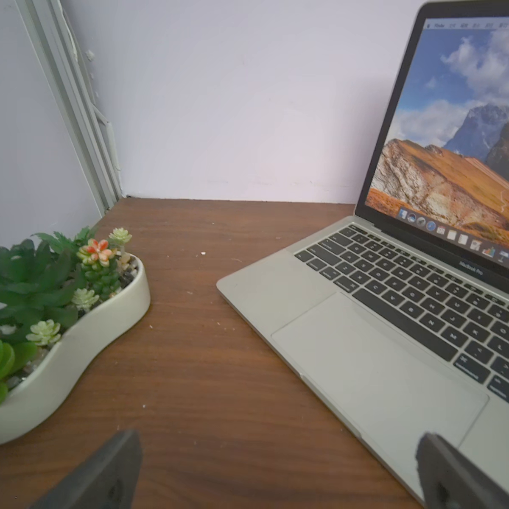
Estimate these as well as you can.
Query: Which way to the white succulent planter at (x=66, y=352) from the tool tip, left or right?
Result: left
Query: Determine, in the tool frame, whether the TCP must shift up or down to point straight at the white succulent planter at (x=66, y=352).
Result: down
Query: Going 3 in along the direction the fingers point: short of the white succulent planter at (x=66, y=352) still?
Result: yes
